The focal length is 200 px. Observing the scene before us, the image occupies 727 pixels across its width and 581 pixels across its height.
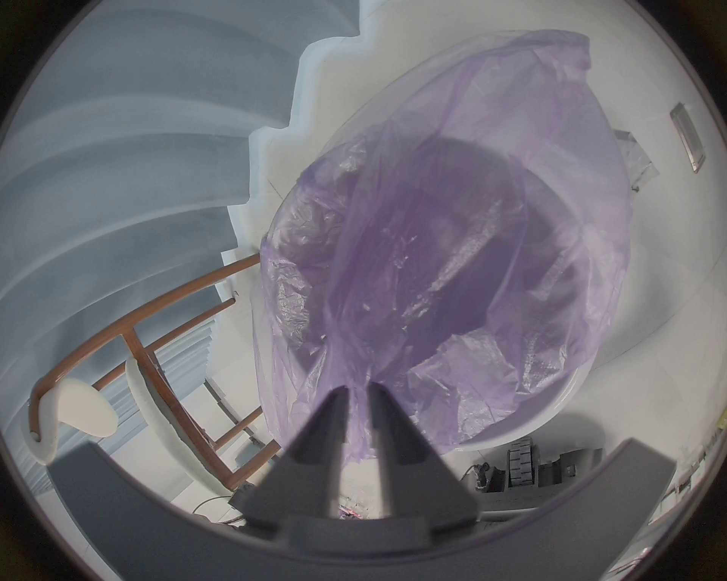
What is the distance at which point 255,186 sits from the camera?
1.384ft

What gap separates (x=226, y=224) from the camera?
17.91 inches

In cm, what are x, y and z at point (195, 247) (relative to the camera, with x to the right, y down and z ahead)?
(-42.0, -11.3, 39.2)

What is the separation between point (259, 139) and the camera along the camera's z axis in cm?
35.3

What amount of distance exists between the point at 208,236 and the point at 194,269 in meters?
0.11

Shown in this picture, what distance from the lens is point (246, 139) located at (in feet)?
1.04

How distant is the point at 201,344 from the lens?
1068mm

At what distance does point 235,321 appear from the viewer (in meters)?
0.77

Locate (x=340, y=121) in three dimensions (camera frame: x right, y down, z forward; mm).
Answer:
(-39, -298, 272)

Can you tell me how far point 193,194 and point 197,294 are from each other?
1.637 ft

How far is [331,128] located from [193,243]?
0.41m

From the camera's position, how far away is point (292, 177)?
0.36 meters

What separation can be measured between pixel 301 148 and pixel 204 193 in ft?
0.70

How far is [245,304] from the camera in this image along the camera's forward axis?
25.91 inches

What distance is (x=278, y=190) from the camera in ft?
1.29

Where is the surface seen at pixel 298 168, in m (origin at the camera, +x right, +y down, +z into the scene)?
(-0.129, -0.253, 0.346)
